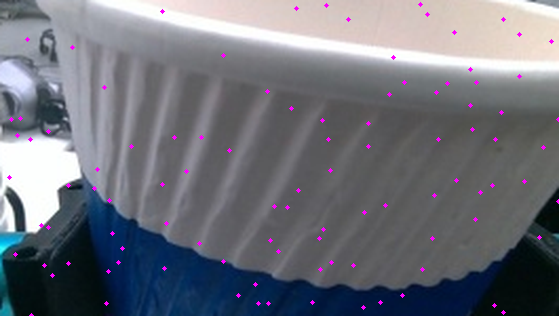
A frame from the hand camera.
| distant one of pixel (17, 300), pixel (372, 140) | pixel (17, 300) |
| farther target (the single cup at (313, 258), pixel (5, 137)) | pixel (5, 137) |
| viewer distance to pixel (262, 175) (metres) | 0.050 |
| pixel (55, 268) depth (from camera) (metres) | 0.067 |
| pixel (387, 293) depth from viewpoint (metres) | 0.059 |
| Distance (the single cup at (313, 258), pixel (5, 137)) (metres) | 1.925 |
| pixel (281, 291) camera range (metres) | 0.058 |
